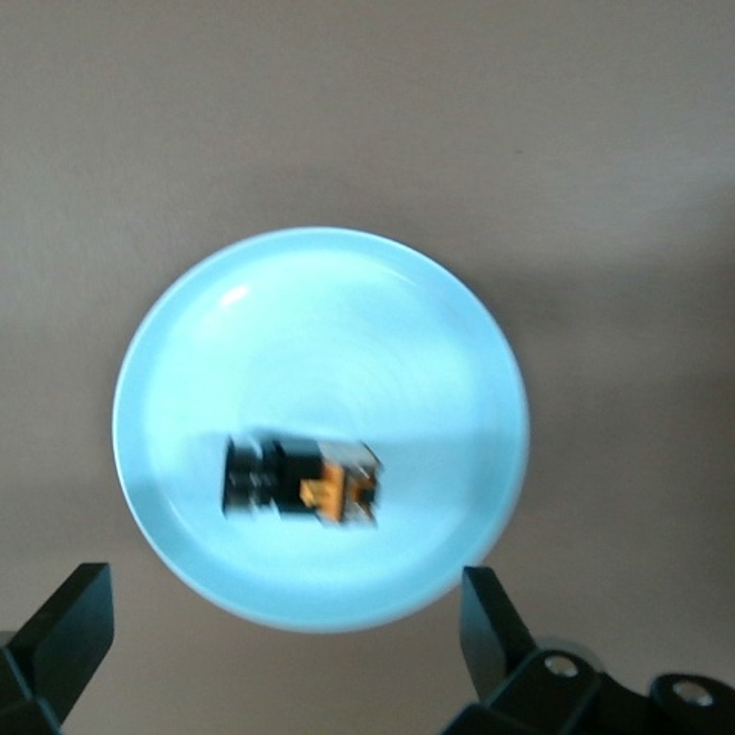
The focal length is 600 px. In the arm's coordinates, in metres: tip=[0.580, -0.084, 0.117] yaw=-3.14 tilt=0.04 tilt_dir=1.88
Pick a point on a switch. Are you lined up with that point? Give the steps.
Switch: at (302, 476)
Where the gripper would land: (296, 496)
Gap right in the picture ≈ 0.002 m
Gap up in the picture ≈ 0.009 m
Picture right, in the arm's axes = (cos(yaw), sin(yaw)) = (cos(-3.14), sin(-3.14)) = (-1.000, -0.002)
Picture up, in the arm's axes = (-sin(yaw), cos(yaw)) = (0.002, -1.000)
Move = gap right × picture right + gap up × picture up = 0.002 × (-1.000, -0.002) + 0.009 × (0.002, -1.000) = (-0.002, -0.009) m
Target = tip + move = (0.580, -0.084) + (-0.002, -0.009) = (0.578, -0.093) m
Length of the move = √((-0.002)² + (-0.009)²) = 0.009 m
Lined up (within 0.02 m)? 0.009 < 0.02, so yes
